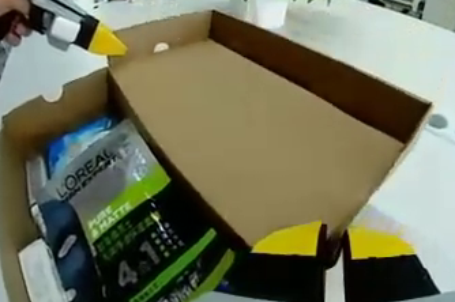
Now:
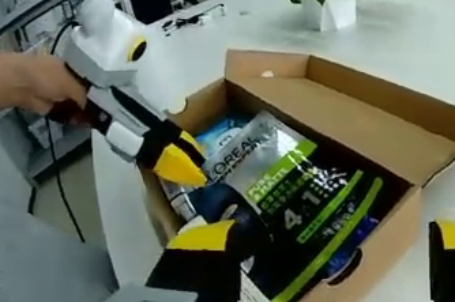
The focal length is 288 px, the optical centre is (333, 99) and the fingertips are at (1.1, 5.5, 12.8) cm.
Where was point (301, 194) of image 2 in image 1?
[140, 244]
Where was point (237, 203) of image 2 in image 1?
[77, 235]
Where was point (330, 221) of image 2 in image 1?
[168, 290]
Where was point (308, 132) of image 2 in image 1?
[164, 160]
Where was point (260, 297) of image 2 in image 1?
out of view
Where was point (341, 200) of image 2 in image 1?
[184, 265]
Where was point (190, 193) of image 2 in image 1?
[40, 207]
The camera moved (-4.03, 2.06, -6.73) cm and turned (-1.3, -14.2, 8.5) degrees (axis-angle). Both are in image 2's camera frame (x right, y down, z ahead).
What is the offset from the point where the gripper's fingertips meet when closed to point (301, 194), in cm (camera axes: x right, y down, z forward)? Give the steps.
Match in image 1: (140, 244)
Lens distortion: too large to triangulate
Depth by eye ~ 21.5 cm
Right of the camera ~ -2.5 cm
Down from the camera ~ 7.4 cm
From the fingertips = (right, down, depth) - fingertips = (-2.5, 7.4, 21.5) - (1.1, 5.5, 12.8) = (-3.6, 1.9, 8.7) cm
Would the fingertips close on that exact spot? no
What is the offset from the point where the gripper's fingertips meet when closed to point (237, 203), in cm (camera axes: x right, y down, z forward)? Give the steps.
Match in image 1: (77, 235)
Lens distortion: too large to triangulate
Depth by eye ~ 22.1 cm
Right of the camera ~ -8.0 cm
Down from the camera ~ 8.7 cm
From the fingertips = (right, down, depth) - fingertips = (-8.0, 8.7, 22.1) - (1.1, 5.5, 12.8) = (-9.1, 3.2, 9.3) cm
Would the fingertips close on that exact spot? no
